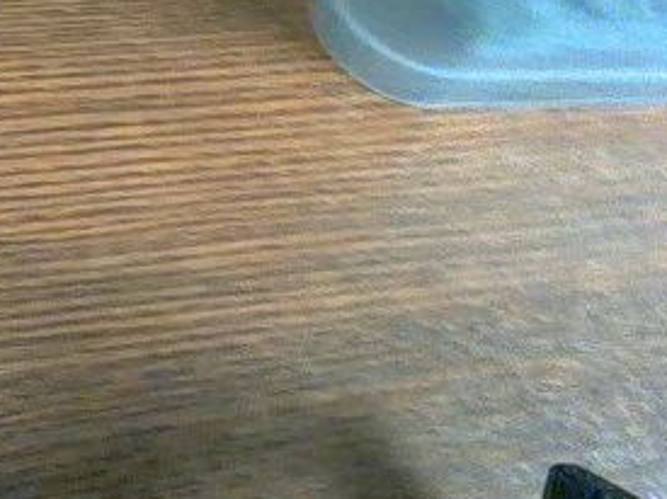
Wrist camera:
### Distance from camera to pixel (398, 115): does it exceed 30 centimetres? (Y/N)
N.

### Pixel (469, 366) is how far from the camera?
~12.6 centimetres.

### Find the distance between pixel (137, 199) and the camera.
~11.8 centimetres.

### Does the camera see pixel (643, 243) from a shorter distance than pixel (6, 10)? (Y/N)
N.

